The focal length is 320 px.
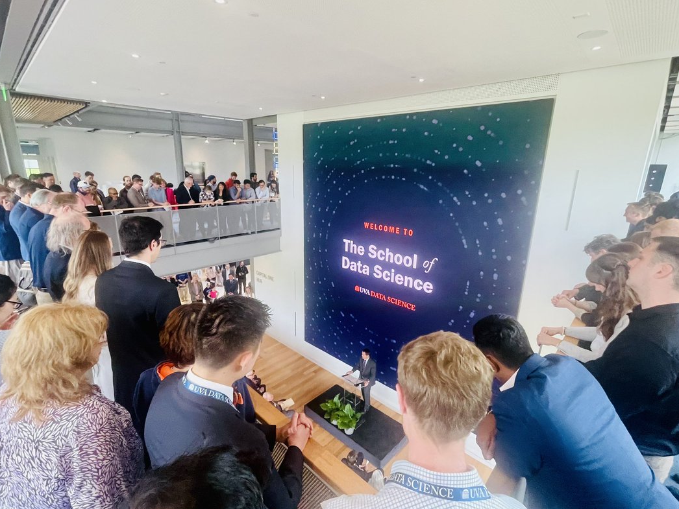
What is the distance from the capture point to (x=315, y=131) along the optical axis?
6651 millimetres

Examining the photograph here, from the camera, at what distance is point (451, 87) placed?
457cm

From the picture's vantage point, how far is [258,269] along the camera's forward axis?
9.28 meters

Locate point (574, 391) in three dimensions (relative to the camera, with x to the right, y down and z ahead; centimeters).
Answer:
(89, 52, 122)

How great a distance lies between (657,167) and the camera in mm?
8850

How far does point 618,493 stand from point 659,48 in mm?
3713

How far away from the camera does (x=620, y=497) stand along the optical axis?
1127mm

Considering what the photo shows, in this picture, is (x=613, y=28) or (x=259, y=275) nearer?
(x=613, y=28)

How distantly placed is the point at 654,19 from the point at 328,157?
493cm

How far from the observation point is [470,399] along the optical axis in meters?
0.98

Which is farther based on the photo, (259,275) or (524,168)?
(259,275)

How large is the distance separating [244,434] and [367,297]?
5383mm

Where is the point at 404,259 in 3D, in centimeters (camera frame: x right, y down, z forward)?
(116, 8, 567)

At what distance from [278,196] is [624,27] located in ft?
22.4

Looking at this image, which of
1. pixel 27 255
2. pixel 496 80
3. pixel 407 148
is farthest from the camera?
pixel 407 148

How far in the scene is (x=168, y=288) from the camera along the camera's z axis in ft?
6.91

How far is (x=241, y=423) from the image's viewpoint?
45.0 inches

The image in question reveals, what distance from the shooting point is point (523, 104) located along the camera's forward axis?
414 cm

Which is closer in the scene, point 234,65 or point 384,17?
point 384,17

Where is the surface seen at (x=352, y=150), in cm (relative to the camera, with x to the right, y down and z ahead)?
(24, -201, 609)

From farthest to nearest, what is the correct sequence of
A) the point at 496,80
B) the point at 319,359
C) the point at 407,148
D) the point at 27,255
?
the point at 319,359 → the point at 407,148 → the point at 496,80 → the point at 27,255

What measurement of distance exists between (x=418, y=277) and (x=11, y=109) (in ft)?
26.0

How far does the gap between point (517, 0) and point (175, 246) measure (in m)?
6.62
